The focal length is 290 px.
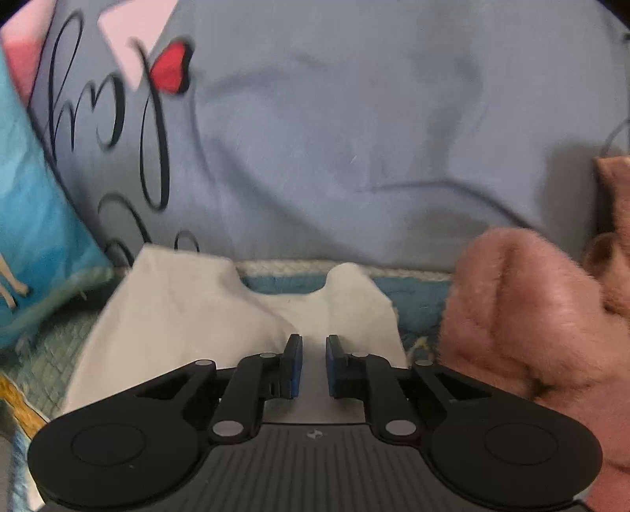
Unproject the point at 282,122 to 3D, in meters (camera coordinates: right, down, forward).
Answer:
(-0.024, -0.106, 0.184)

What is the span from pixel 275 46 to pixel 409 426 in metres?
0.223

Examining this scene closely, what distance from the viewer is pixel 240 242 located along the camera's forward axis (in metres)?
0.228

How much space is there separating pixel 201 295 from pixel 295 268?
79 mm

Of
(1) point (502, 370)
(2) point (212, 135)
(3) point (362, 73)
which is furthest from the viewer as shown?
(2) point (212, 135)

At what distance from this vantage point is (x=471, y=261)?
6.48 inches

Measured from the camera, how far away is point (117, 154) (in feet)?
0.680

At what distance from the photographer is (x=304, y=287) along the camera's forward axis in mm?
223

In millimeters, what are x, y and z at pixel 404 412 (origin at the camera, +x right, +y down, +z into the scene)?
(21, 33, 61)

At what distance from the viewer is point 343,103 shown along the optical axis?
17.3 centimetres

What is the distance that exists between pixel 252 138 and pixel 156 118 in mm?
92

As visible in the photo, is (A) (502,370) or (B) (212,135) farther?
(B) (212,135)

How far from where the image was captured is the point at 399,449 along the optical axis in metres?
0.050

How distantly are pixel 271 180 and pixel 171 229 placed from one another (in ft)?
0.340

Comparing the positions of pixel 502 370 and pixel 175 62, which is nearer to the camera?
pixel 502 370

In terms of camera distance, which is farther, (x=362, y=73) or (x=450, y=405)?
(x=362, y=73)

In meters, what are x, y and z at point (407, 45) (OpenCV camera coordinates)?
(0.061, -0.154, 0.145)

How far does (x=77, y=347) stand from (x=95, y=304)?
0.052m

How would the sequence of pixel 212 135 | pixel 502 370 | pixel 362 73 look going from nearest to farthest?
1. pixel 502 370
2. pixel 362 73
3. pixel 212 135

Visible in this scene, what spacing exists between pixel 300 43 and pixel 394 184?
12.3 cm

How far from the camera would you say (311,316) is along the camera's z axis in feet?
0.566

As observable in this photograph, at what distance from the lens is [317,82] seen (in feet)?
0.550

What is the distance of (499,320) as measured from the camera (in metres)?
0.136
